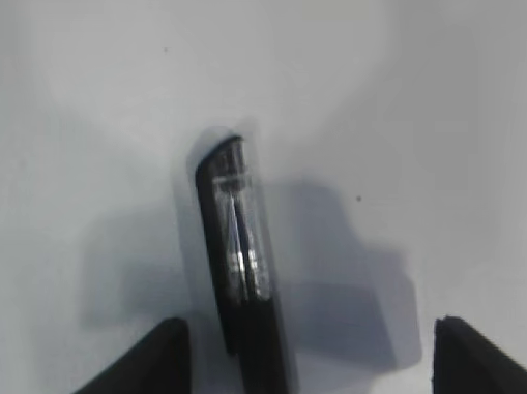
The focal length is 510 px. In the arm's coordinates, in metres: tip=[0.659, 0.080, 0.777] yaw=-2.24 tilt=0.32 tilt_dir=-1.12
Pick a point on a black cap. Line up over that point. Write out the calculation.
Black cap: at (242, 298)
Spot straight below the gripper: (309, 347)
Offset right in the image ≈ -0.017 m
Offset up in the image ≈ 0.013 m
Image right, in the arm's axes = (cos(yaw), sin(yaw)) = (cos(-2.24), sin(-2.24)) = (-0.620, -0.784)
Image up, in the arm's axes = (-sin(yaw), cos(yaw)) = (0.784, -0.620)
Move = offset right * image right + offset up * image up = -0.017 * (-0.620, -0.784) + 0.013 * (0.784, -0.620) = (0.021, 0.005) m
Target = tip + move = (0.659, 0.080) + (0.021, 0.005) = (0.680, 0.085) m
Length of the move = sqrt(0.021^2 + 0.005^2) = 0.022 m
Lined up already (within 0.02 m)? 0.022 >= 0.02, so no
